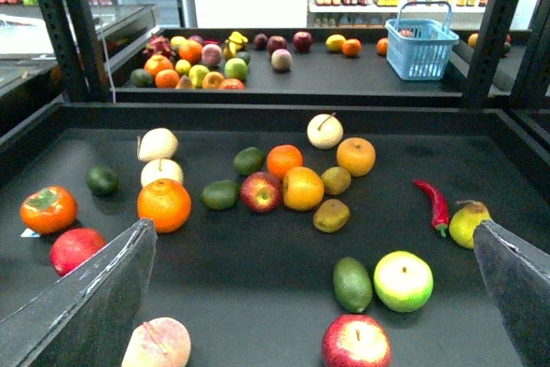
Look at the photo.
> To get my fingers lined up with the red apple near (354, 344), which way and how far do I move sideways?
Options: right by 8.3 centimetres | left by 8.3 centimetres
right by 8.3 centimetres
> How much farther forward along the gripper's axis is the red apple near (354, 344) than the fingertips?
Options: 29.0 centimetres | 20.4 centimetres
20.4 centimetres
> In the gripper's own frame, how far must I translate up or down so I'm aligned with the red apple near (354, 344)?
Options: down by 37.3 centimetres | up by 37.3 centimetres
down by 37.3 centimetres
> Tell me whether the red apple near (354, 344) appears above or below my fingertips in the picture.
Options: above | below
below
